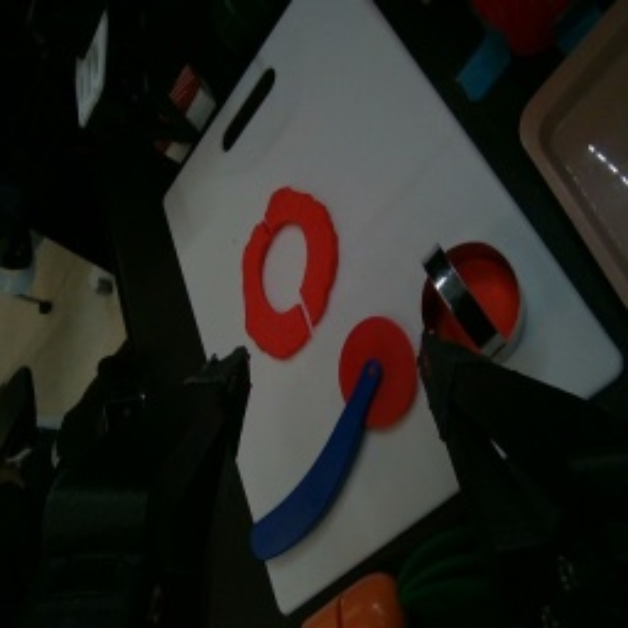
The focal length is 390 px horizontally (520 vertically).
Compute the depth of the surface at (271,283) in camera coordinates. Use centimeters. 34.7 centimeters
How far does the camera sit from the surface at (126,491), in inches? 2.8 inches
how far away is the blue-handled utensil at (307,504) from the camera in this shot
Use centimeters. 28.7 centimeters
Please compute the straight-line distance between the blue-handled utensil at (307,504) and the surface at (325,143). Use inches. 8.8 inches
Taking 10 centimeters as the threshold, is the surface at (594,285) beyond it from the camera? yes
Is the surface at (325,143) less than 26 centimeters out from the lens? no
